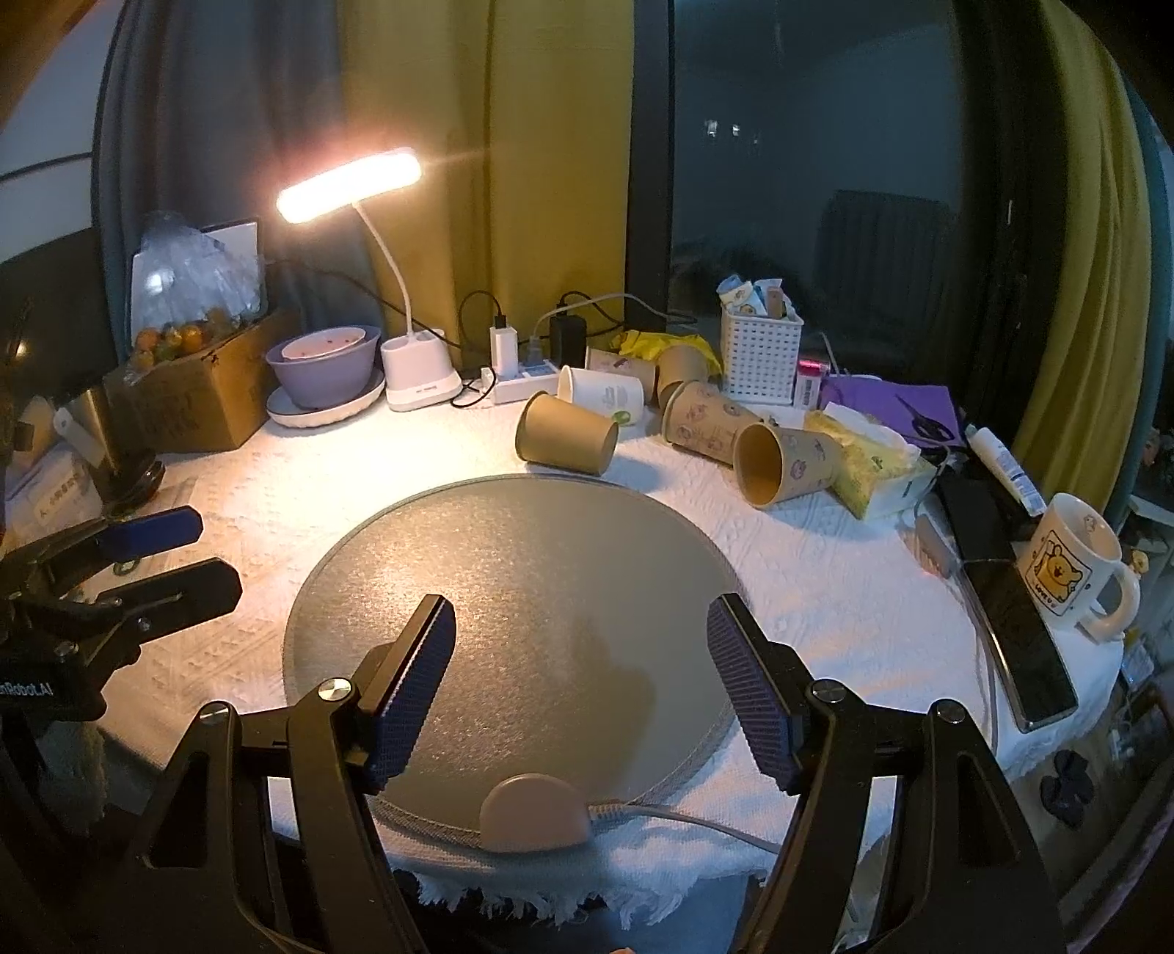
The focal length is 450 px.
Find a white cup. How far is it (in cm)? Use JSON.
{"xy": [613, 395], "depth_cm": 47.1}
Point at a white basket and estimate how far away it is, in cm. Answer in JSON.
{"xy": [760, 349], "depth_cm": 52.6}
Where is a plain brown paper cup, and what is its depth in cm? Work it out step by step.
Location: (564, 435)
Edges: (519, 421), (612, 452)
Size in the image = sqrt((612 - 519)^2 + (452 - 421)^2) = 98 px
Physical size: about 8.9 cm
Distance = focal length * physical size / size in the image = 450 * 8.9 / 98 = 40.9 cm
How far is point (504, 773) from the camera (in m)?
0.19
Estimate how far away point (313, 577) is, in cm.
30.3
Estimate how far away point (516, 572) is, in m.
0.32
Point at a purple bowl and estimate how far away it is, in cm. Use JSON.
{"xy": [323, 382], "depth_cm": 49.6}
